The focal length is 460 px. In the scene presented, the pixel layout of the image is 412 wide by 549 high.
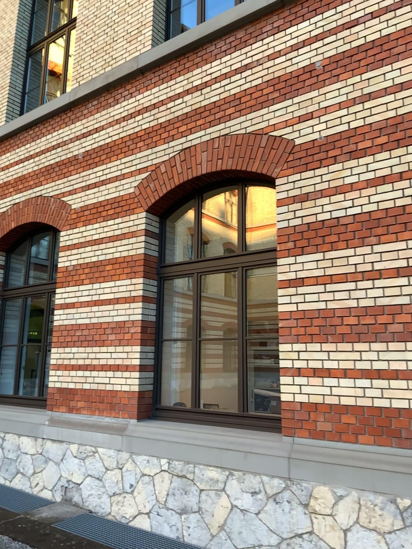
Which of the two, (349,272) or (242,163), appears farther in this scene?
(242,163)

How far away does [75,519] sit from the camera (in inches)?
175

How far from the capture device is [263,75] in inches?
185

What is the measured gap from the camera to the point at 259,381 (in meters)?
4.43

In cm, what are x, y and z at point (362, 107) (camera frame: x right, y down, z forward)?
(137, -140, 396)

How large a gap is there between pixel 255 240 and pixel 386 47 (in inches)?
81.6

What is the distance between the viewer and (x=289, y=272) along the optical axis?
410cm

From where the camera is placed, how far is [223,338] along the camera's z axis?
4785 mm

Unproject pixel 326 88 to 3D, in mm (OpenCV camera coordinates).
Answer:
(1119, -1671, 4215)

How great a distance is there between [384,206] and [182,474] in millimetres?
3014

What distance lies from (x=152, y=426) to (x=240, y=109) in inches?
134

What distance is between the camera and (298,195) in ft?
13.8

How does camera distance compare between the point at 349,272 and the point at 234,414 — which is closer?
the point at 349,272

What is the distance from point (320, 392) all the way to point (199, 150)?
2.80 m

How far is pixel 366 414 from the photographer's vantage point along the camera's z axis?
138 inches

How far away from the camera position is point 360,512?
332cm

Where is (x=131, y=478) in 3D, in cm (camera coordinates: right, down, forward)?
(-75, 211, 458)

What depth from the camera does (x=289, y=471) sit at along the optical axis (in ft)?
12.1

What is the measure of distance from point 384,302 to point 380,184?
0.98 meters

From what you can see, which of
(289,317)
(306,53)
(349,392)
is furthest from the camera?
(306,53)

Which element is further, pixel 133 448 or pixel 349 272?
pixel 133 448

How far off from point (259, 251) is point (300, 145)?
3.60 feet

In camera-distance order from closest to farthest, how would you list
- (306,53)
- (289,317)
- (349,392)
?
(349,392), (289,317), (306,53)
